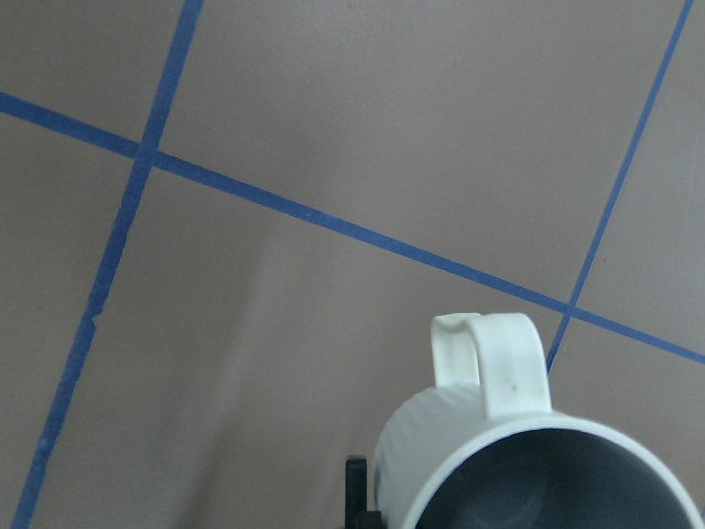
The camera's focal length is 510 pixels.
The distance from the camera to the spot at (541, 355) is 15.5cm.
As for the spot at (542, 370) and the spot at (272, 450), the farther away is the spot at (272, 450).
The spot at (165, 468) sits 34.3cm from the camera.
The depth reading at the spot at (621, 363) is 53.8cm.
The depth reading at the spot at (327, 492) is 40.6cm.
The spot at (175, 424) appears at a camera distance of 34.0cm.
